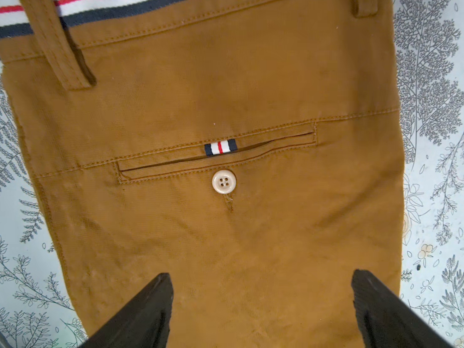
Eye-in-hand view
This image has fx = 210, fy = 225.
> Tell me the up/down offset of the white button relative to the end effector's line of sight in the wrist image. Answer in centimeters.
up by 0.8
> How far forward of the tool tip is the striped tag at [226, 146], along the tool axis (centimeters)? Just the number.
7.2
> How far must I push the gripper forward so the fingertips line up with the cloth at [255, 63] (centimeters)? Just the number.
8.4
> Is the robot's tool lined up with the striped tag at [226, 146], allowing 2 centimeters of error? Write 1 for yes and 0 for no.
0
> Need depth of the white button from the camera. Answer in centimeters. Just the number.
15.0
> Left or right: where is the white button relative to the jaws?
left
